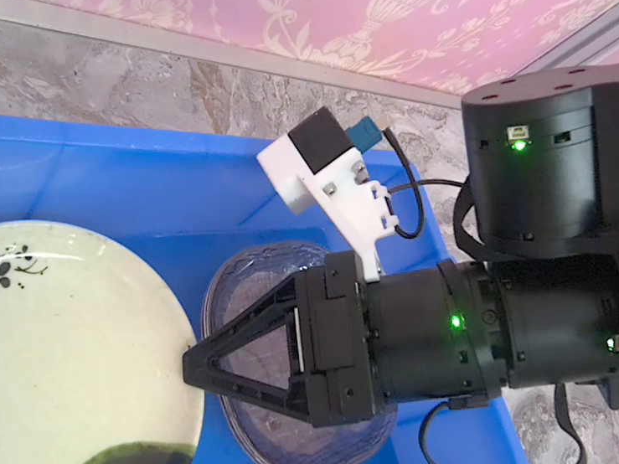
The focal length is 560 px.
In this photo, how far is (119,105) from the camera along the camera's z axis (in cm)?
39.4

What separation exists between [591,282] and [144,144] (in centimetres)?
20.5

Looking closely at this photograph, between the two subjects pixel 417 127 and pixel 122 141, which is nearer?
pixel 122 141

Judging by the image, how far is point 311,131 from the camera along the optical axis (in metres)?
0.28

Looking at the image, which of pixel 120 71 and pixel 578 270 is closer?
pixel 578 270

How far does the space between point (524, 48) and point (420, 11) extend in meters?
0.22

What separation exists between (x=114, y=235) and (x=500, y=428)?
10.56 inches

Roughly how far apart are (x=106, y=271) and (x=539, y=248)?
0.21m

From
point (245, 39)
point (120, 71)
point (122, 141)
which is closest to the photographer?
point (122, 141)

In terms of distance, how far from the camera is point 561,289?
232 millimetres

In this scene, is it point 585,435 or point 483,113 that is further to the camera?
point 585,435

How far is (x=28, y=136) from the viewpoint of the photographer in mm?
233

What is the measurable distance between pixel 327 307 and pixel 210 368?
7.7 cm

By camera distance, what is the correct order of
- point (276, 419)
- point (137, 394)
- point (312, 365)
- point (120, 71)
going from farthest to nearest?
1. point (120, 71)
2. point (276, 419)
3. point (137, 394)
4. point (312, 365)

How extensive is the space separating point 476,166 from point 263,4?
1.059ft

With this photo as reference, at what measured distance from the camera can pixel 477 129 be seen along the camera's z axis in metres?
0.22

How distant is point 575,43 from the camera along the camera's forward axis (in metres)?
0.73

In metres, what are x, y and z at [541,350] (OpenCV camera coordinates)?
(0.094, 0.045, 0.232)

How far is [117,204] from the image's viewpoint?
0.31 meters

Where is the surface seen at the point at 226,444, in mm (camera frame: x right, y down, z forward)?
(-50, 119, 337)

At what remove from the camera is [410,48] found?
2.088 feet

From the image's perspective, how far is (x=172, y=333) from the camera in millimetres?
297

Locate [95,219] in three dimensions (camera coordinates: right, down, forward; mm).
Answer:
(-121, -6, 313)
